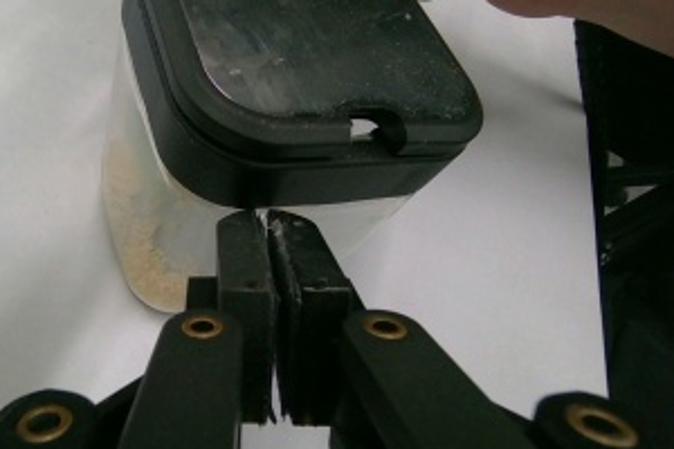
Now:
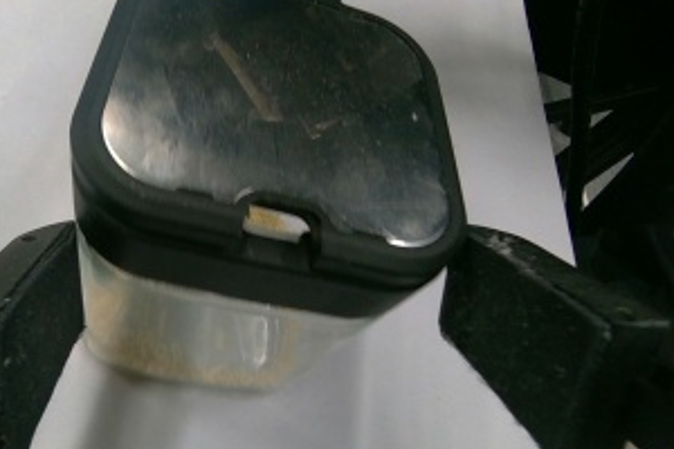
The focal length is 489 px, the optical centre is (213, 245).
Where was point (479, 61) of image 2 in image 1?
[530, 90]
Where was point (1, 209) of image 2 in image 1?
[75, 133]
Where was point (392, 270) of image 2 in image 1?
moved
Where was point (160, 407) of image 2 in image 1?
hidden
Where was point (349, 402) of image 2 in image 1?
hidden
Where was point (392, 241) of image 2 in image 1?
moved
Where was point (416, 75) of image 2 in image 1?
moved
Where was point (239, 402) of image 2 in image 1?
hidden
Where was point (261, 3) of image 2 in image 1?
out of view
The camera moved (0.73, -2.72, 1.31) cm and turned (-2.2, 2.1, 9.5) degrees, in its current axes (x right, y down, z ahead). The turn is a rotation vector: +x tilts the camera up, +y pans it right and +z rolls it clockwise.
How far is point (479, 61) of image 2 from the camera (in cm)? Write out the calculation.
In image 1: (530, 90)
Lens distortion: small
Corrected for the turn = (530, 90) rotated by (2.2, -2.1, -9.5) degrees = (479, 24)
Shift in y = 24 - 61 = -37 px
Pixels from centre = 24 - 245 = -221 px
Depth = (focal length * move down - pixels from centre * move ahead) / shift = (489 * (-2.72) - (-221) * 1.31) / (-37) = (-1330.08 - (-289.51)) / (-37) = -1040.57 / (-37) = 28.1 cm
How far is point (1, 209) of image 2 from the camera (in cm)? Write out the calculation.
In image 1: (75, 133)
Lens distortion: small
Corrected for the turn = (75, 133) rotated by (2.2, -2.1, -9.5) degrees = (36, 138)
Shift in y = 138 - 209 = -71 px
Pixels from centre = 138 - 245 = -107 px
Depth = (focal length * move down - pixels from centre * move ahead) / shift = (489 * (-2.72) - (-107) * 1.31) / (-71) = (-1330.08 - (-140.17)) / (-71) = -1189.91 / (-71) = 16.8 cm
